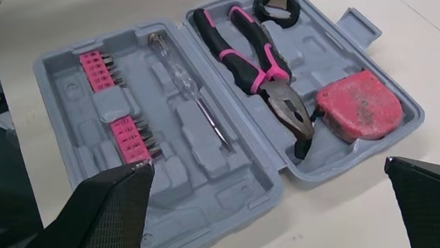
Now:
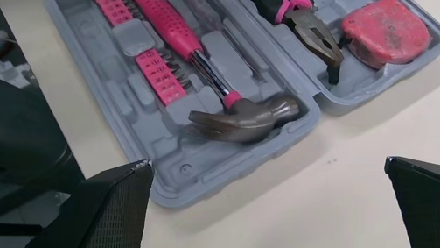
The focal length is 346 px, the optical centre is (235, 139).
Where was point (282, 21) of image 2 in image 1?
[257, 92]
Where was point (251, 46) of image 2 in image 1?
[224, 116]
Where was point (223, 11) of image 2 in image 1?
[201, 81]
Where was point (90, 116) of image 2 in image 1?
[61, 179]
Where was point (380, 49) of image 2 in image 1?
[350, 125]
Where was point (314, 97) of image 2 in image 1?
[279, 172]
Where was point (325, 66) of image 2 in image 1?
[295, 139]
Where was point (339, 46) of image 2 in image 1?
[312, 118]
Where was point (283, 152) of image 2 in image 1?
[246, 227]
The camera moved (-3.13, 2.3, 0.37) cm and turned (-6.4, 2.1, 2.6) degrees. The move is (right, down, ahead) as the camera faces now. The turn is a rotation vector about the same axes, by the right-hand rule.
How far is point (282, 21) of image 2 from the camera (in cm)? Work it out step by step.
Match in image 1: (257, 92)
Lens distortion: small
With the camera's turn undone = (257, 92) rotated by (6.4, -2.1, -2.6) degrees = (242, 51)
Disparity in x = 242 - 282 = -40 px
Pixels from centre = 242 - 235 = 7 px
Depth = (focal length · move right - pixels from centre · move ahead) / disparity = (346 · (-3.13) - 7 · 0.37) / (-40) = (-1082.98 - 2.59) / (-40) = -1085.57 / (-40) = 27.1 cm
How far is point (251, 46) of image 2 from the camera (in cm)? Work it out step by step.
Match in image 1: (224, 116)
Lens distortion: small
With the camera's turn undone = (224, 116) rotated by (6.4, -2.1, -2.6) degrees = (209, 77)
Disparity in x = 209 - 251 = -42 px
Pixels from centre = 209 - 235 = -26 px
Depth = (focal length · move right - pixels from centre · move ahead) / disparity = (346 · (-3.13) - (-26) · 0.37) / (-42) = (-1082.98 - (-9.62)) / (-42) = -1073.36 / (-42) = 25.6 cm
